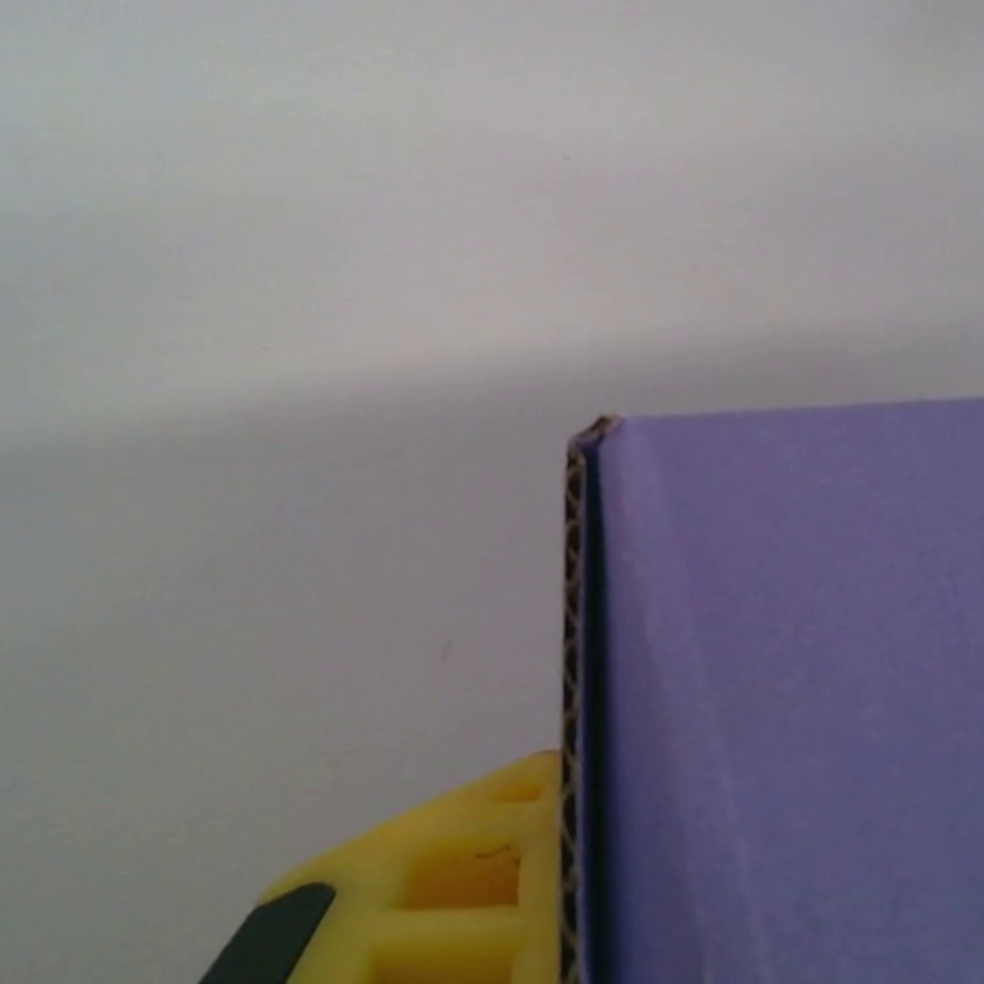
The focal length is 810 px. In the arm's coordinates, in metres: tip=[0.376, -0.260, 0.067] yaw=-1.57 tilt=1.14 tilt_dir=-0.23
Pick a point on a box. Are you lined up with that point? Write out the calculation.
Box: at (905, 657)
Spot straight below the gripper: (599, 790)
Error right in the image ≈ 0.004 m
Error up in the image ≈ -0.001 m
Image right, in the arm's axes = (cos(yaw), sin(yaw)) = (cos(-1.57), sin(-1.57)) = (0.001, -1.000)
Image up, in the arm's axes = (-sin(yaw), cos(yaw)) = (1.000, 0.001)
Move = error right · image right + error up · image up = 0.004 · (0.001, -1.000) + (-0.001) · (1.000, 0.001) = (-0.001, -0.004) m
New position = tip + move = (0.376, -0.260) + (-0.001, -0.004) = (0.375, -0.264) m
Distance to move = √((-0.001)² + (-0.004)²) = 0.004 m
Lined up (within 0.02 m)? 0.004 < 0.02, so yes
